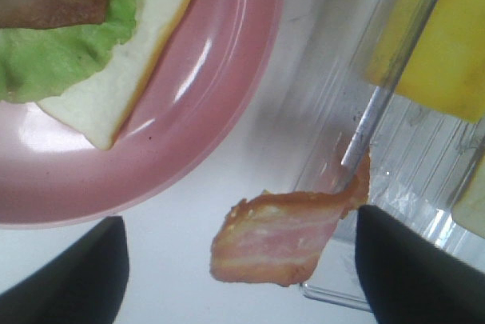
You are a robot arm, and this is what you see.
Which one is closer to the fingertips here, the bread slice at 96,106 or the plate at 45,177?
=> the bread slice
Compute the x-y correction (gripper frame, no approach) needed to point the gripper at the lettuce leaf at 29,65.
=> 3.2 inches to the left; 1.6 inches up
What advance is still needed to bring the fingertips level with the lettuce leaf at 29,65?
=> 2.3 inches
